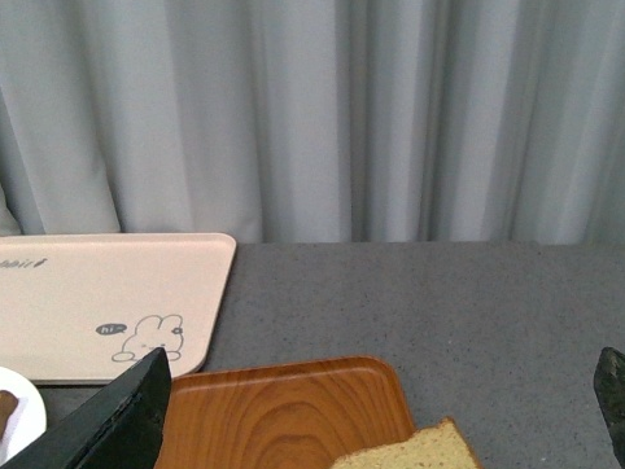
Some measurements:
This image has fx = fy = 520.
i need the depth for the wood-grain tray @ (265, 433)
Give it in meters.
0.432
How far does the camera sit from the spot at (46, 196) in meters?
0.678
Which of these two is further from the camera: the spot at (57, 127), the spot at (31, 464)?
spot at (57, 127)
